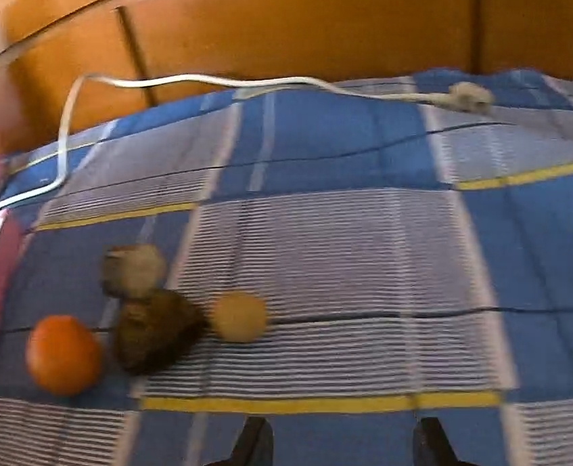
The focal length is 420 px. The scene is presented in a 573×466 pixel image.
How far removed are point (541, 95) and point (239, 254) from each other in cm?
33.9

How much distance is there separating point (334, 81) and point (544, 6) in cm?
25.7

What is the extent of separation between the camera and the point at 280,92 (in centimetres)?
37.2

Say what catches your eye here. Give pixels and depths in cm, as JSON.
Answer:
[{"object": "dark lumpy fruit", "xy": [155, 337], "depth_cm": 17.9}]

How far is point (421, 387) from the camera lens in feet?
0.508

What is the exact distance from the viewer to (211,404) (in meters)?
0.169

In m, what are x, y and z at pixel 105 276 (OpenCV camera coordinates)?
(-0.104, 0.021, 0.222)

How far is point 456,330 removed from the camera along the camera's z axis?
17.3 cm

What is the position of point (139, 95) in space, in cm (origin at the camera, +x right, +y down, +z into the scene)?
(-18.5, -17.6, 48.0)

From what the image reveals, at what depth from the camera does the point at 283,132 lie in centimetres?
34.3

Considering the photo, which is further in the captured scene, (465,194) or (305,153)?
(305,153)

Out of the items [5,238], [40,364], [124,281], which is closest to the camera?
[40,364]

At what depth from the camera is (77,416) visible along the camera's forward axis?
0.575 feet

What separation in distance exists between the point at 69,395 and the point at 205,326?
3.30 inches

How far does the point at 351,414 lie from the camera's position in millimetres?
153

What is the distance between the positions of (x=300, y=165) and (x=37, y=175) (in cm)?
32.2

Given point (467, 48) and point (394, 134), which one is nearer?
point (394, 134)

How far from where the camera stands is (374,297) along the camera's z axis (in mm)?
199
